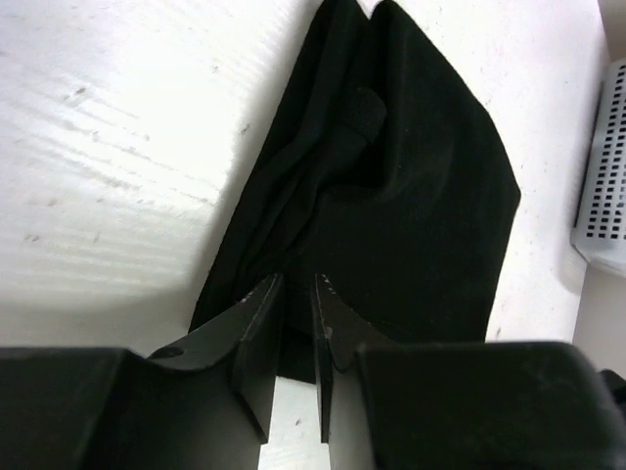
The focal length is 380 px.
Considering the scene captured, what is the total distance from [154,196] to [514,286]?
1.218 ft

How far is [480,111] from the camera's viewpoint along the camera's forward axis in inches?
9.72

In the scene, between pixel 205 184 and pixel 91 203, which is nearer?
pixel 91 203

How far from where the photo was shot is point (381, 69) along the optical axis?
0.591 ft

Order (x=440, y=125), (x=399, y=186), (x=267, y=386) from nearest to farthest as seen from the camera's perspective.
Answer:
(x=267, y=386), (x=399, y=186), (x=440, y=125)

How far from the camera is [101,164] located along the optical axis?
0.364ft

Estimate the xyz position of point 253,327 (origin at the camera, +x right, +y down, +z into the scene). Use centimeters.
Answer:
(-1.2, 2.1, 9.0)

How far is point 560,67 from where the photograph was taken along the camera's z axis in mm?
398

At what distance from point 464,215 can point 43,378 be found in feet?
0.84

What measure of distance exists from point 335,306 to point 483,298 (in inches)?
8.78

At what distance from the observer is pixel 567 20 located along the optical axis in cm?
39.5

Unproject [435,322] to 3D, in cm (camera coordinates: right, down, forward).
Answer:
(8.3, 5.3, 24.4)

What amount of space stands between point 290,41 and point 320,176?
55 mm

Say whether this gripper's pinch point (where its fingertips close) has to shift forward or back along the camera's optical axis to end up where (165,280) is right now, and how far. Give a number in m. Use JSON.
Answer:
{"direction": "back", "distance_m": 0.020}

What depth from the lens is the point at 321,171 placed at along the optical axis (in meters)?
0.16

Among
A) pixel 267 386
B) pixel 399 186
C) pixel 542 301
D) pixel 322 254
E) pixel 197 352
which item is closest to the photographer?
pixel 197 352

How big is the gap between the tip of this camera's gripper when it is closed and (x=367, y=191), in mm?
62

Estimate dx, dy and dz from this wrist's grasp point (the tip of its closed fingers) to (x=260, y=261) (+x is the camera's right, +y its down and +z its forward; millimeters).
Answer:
(-13, -8, 0)

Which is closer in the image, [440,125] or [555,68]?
[440,125]

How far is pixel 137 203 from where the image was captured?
0.12 m

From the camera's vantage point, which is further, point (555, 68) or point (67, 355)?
point (555, 68)

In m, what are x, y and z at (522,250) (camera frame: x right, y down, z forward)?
(0.222, 0.010, 0.387)

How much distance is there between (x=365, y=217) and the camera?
0.608 feet

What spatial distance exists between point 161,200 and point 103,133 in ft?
0.09

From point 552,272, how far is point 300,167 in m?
0.46

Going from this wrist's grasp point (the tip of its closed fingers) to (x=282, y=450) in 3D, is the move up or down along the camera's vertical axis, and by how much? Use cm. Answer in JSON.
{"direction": "down", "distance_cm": 8.3}

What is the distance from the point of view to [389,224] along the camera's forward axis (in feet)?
0.65
